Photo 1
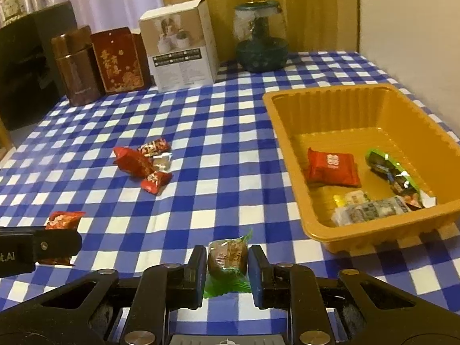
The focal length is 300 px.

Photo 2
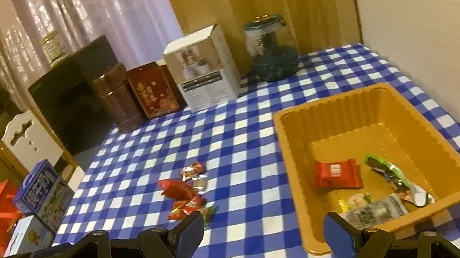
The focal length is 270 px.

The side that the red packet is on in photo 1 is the right.
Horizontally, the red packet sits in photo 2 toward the right.
